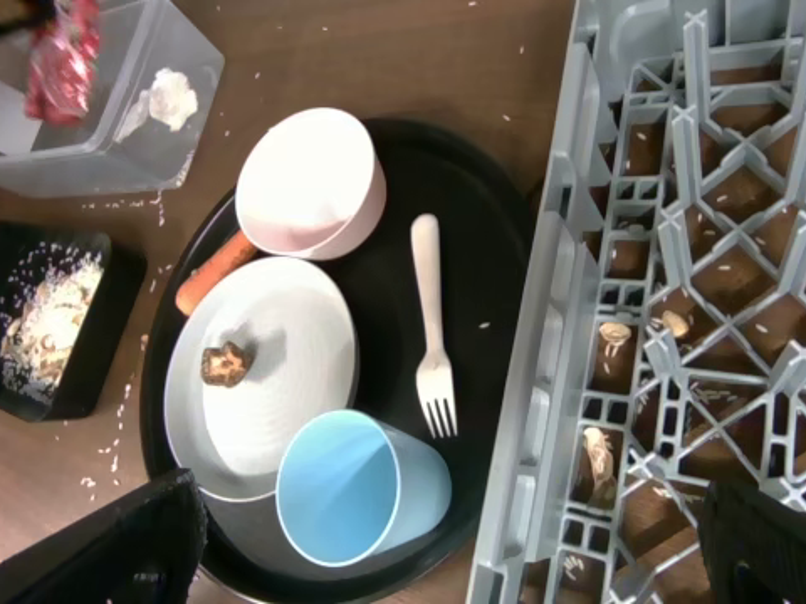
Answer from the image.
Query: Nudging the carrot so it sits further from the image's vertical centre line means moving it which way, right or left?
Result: left
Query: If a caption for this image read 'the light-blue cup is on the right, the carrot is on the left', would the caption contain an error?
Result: no
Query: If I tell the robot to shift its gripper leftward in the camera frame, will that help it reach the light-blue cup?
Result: yes
